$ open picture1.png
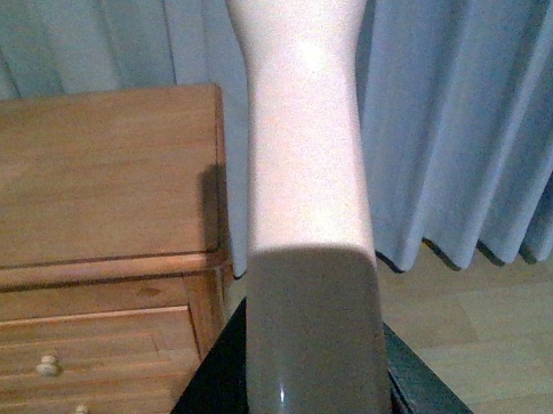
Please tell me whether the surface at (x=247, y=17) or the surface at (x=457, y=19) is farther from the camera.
the surface at (x=457, y=19)

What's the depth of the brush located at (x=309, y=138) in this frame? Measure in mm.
85 millimeters

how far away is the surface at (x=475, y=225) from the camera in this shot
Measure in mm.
1030 millimeters

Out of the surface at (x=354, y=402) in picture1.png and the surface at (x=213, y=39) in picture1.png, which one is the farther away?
the surface at (x=213, y=39) in picture1.png

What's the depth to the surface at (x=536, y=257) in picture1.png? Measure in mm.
1182 millimeters

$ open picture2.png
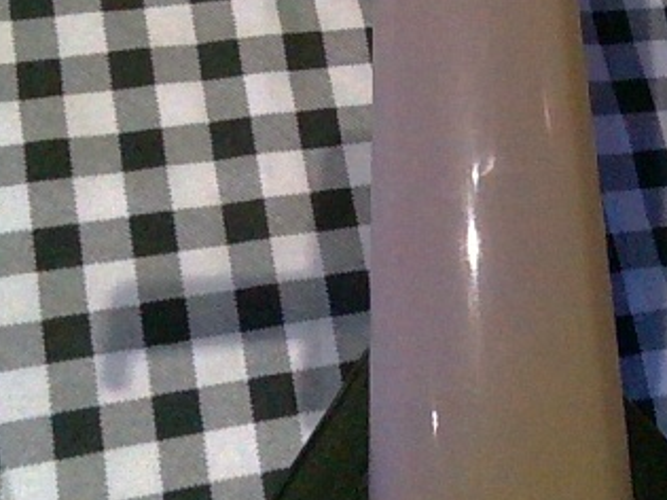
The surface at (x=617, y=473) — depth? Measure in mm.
74 millimeters

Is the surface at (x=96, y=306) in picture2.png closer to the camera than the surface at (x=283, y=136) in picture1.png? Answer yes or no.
no

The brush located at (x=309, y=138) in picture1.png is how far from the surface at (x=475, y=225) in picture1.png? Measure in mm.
1044 millimeters

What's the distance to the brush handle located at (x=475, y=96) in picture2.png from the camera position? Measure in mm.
79 millimeters

